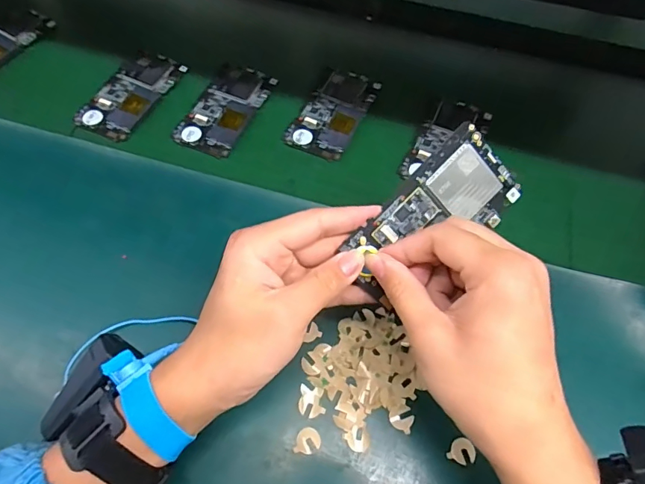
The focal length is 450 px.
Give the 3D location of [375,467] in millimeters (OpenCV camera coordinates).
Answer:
(37, 160, 320)

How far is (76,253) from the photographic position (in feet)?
1.283

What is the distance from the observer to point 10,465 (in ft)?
0.853

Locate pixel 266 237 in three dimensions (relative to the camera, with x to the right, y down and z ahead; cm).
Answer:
(-3.2, -0.3, 26.2)

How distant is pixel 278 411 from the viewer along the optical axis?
1.092 ft

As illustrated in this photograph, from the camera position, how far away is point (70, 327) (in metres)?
0.359

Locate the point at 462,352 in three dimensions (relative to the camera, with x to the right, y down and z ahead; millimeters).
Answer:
(71, 57, 229)

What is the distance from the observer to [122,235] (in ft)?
1.305

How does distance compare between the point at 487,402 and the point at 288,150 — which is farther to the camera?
the point at 288,150

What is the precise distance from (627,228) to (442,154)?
25.2 cm

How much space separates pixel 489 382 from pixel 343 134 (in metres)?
0.300

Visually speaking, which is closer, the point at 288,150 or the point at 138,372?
the point at 138,372

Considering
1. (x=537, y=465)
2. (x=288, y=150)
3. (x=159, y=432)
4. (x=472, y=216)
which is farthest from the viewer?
(x=288, y=150)

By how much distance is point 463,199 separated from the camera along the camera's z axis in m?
0.300

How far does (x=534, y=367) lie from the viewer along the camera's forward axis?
0.223 m

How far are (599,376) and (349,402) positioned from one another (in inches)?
7.97

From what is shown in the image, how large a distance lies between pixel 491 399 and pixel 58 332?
322mm

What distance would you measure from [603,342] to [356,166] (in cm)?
26.9

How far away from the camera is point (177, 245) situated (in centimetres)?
39.4

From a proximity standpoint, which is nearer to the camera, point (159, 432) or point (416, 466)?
point (159, 432)

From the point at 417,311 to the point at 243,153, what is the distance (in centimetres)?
27.2

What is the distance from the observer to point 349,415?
0.331m

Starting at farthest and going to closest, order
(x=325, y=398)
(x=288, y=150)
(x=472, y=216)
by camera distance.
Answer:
(x=288, y=150) → (x=325, y=398) → (x=472, y=216)
